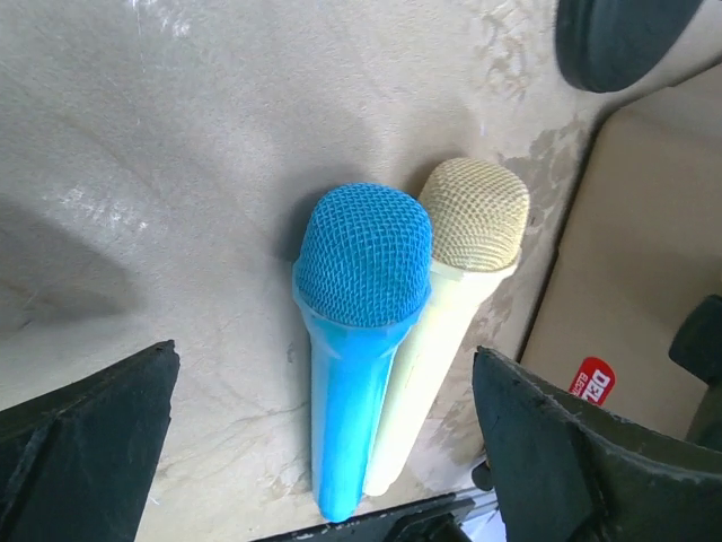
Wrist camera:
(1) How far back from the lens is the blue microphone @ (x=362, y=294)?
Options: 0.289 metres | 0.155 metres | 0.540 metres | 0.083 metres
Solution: 0.155 metres
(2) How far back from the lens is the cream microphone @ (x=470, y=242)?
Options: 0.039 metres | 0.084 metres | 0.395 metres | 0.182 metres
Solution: 0.182 metres
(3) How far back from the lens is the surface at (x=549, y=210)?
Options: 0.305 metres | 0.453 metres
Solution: 0.305 metres
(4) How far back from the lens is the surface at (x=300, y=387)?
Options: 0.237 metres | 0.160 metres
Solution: 0.237 metres
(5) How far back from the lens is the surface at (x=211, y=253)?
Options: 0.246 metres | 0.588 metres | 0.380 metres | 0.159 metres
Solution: 0.159 metres
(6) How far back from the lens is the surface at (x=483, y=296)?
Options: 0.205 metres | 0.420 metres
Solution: 0.205 metres
